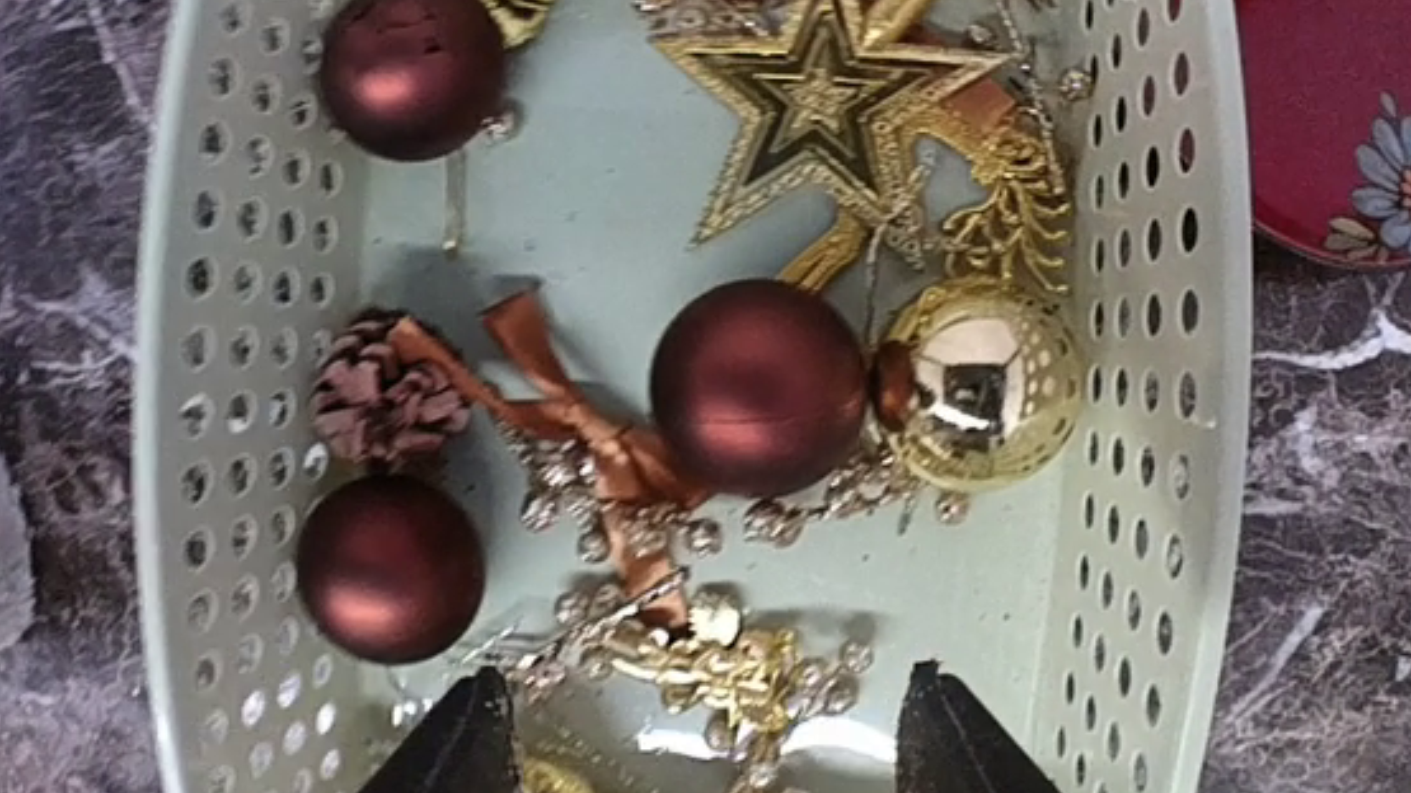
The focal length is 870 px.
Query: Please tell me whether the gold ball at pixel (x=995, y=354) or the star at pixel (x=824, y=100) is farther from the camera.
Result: the star
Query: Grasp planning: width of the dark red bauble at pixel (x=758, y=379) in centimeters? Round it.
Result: 5 centimetres
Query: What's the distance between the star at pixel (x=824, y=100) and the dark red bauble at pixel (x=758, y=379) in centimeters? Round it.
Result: 8 centimetres
